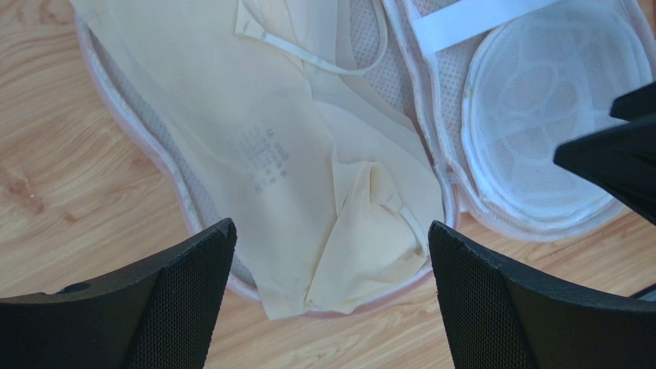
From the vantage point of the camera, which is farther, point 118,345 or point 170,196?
point 170,196

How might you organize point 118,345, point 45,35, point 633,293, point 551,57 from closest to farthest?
point 118,345 < point 45,35 < point 551,57 < point 633,293

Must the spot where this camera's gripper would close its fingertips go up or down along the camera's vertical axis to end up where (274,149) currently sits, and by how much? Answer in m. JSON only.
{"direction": "up", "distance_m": 0.045}

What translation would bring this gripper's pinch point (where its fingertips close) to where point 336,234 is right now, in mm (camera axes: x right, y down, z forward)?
(4, 15, 93)

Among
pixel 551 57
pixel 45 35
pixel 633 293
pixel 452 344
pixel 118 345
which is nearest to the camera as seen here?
pixel 118 345

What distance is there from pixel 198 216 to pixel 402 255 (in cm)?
15.0

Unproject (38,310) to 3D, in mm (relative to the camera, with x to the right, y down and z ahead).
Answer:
(-45, 19, 50)

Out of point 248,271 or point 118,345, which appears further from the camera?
point 248,271

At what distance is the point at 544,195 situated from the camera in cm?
24.2

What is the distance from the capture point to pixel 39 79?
208mm

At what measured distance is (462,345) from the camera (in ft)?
0.357

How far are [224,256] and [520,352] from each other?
0.105m

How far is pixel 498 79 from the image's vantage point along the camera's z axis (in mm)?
235

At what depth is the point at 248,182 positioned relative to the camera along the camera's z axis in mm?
229

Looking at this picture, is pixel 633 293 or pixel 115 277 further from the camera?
pixel 633 293

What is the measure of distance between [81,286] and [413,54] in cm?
21.5

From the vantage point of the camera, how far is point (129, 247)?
0.230m

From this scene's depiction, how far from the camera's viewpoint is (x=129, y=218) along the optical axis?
0.227m

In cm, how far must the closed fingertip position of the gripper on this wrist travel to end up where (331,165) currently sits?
9.0

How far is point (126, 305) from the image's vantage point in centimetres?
7.1

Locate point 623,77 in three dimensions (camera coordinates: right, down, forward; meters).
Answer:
(0.217, -0.082, 0.246)

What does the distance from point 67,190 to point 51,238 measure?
0.035 metres

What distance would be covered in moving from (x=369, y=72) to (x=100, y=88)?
17.6 centimetres

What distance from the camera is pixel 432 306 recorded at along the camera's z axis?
0.260 metres

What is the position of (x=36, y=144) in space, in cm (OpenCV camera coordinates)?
(-19.3, -2.8, 21.4)

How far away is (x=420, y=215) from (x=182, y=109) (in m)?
0.181

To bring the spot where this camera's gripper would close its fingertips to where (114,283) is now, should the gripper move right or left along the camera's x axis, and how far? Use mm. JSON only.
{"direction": "left", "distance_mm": 51}
